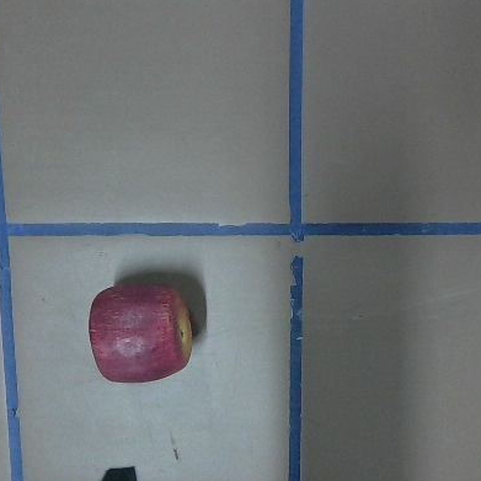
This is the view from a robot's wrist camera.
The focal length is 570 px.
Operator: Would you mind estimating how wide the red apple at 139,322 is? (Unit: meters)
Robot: Somewhere near 0.073m.
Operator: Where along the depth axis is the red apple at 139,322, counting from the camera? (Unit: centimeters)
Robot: I'd say 40.9cm.
